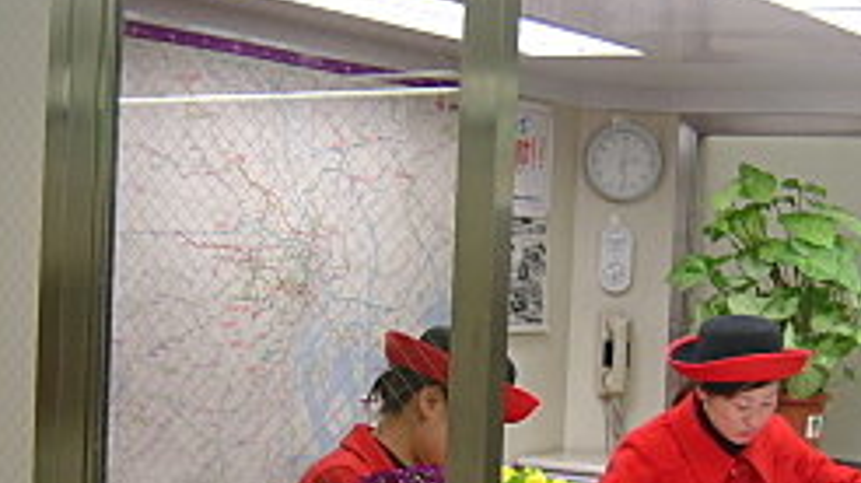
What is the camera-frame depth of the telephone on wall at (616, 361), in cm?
833.6
